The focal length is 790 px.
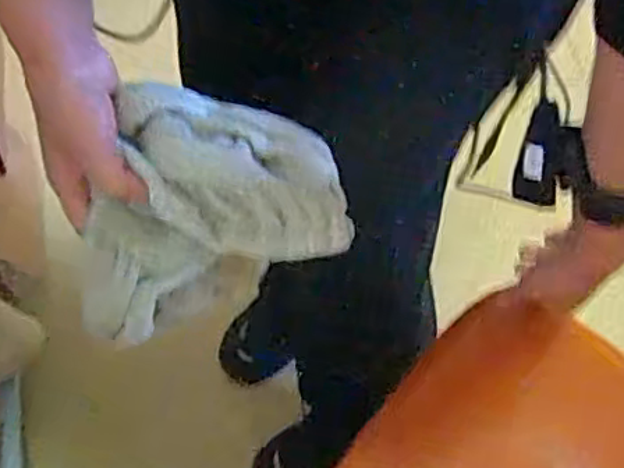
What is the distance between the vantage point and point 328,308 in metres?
1.061

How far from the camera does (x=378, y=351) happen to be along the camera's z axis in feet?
3.368

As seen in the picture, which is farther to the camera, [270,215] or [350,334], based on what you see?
[350,334]

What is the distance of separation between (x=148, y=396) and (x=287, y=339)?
0.639 ft

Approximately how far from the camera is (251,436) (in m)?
1.014

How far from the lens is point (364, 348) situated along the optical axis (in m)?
1.031

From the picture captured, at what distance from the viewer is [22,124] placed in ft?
3.521

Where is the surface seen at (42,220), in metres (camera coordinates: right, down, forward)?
(-0.358, -0.018, 1.052)

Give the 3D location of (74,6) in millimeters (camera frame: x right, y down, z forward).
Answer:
(-140, -134, 467)

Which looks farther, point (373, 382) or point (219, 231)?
point (373, 382)

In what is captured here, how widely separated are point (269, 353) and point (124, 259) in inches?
22.73

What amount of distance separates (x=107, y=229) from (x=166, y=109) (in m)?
0.084

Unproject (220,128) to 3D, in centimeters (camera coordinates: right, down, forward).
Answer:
(-5.8, -6.7, 50.4)

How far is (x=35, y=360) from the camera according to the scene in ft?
3.286

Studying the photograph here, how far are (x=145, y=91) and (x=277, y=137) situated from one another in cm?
9.0

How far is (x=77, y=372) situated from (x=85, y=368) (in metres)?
0.011

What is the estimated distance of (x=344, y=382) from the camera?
1.025 meters

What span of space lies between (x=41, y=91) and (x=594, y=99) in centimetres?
33.2

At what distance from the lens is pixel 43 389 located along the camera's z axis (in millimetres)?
989

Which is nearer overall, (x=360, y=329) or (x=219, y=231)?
(x=219, y=231)

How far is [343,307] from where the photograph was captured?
105.6 cm
